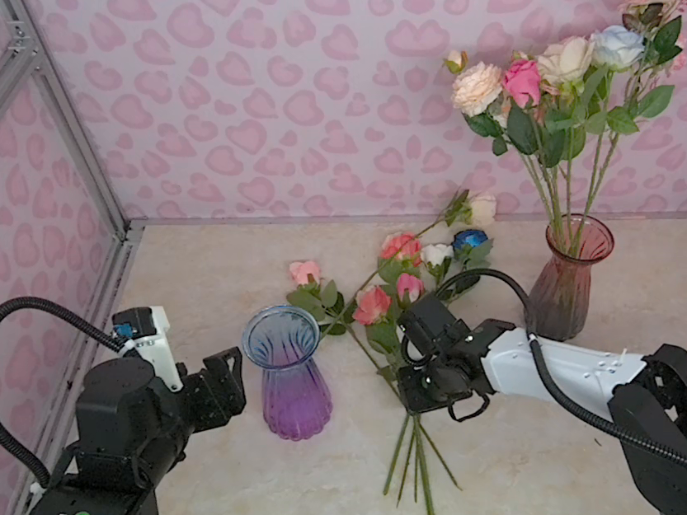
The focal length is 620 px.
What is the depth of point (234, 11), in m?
0.951
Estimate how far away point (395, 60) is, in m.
1.015
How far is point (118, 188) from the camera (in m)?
1.207
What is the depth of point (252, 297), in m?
1.121
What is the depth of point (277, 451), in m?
0.926
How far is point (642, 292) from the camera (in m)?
1.114
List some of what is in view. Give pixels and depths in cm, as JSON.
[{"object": "dark pink rose stem", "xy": [522, 82], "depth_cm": 77.4}, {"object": "peach rose stem", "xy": [477, 87], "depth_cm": 78.9}, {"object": "cream white rose stem", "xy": [564, 62], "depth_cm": 79.5}, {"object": "white blue rose stem", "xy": [622, 49], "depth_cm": 79.9}, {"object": "red grey glass vase", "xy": [557, 297], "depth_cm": 98.6}, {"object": "purple blue glass vase", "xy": [281, 339], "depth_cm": 85.0}]
